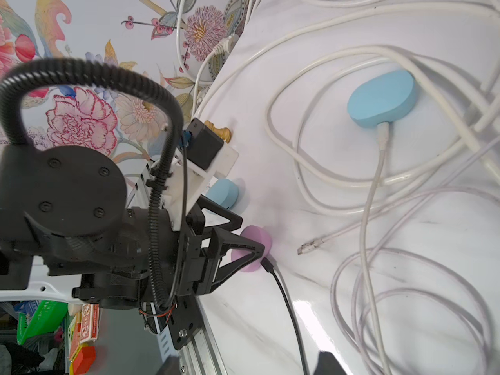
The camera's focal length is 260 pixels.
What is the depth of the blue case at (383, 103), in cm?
25.5
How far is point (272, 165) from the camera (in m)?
0.366
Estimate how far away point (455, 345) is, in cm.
19.7
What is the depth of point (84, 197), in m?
0.152
